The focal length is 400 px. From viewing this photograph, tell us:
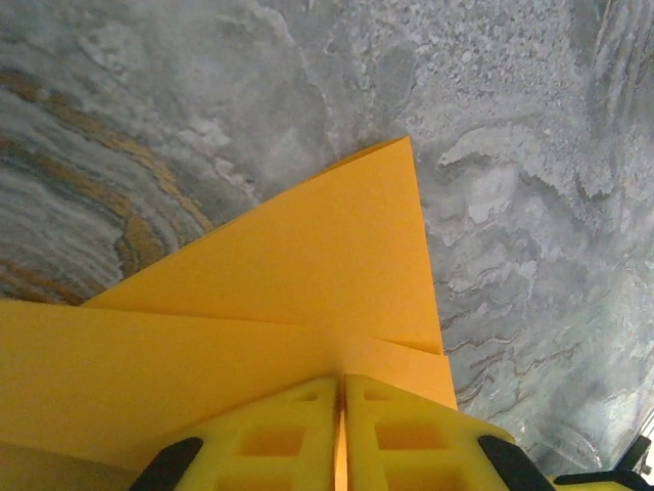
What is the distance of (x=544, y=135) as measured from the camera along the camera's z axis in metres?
0.122

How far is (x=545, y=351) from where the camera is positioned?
0.173 m

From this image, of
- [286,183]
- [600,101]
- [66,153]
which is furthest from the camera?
[600,101]

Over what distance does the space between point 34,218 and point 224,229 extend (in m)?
0.025

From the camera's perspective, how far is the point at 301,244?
0.245 feet

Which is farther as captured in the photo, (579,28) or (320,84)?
(579,28)

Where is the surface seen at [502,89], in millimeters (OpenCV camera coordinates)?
(44, -40, 103)

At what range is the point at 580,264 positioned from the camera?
0.562 feet

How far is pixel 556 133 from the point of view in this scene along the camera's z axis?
12.7cm

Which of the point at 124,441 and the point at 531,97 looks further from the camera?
the point at 531,97

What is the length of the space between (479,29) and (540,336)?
0.124m

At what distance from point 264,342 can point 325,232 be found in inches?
0.93

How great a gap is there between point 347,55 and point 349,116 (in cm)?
1.0

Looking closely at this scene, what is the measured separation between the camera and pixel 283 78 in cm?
6.5

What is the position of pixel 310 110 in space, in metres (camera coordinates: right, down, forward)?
(-0.004, -0.024, 0.070)

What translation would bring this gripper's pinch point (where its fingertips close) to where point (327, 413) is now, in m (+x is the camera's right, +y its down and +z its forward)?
(-0.002, -0.005, -0.022)

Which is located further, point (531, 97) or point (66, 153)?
point (531, 97)

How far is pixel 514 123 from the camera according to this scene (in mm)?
110

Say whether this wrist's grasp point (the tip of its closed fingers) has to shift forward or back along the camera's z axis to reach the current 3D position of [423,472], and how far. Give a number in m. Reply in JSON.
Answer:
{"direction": "back", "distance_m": 0.035}

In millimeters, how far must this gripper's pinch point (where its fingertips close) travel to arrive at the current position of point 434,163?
59

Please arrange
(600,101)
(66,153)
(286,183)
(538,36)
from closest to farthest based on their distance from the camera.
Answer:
(66,153)
(286,183)
(538,36)
(600,101)

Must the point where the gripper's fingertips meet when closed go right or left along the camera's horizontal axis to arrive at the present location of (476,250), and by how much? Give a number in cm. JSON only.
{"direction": "right", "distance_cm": 4.0}

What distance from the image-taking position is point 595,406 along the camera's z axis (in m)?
0.256

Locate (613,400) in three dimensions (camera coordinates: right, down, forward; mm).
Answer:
(201, 110, 283)

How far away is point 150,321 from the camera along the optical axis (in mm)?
61
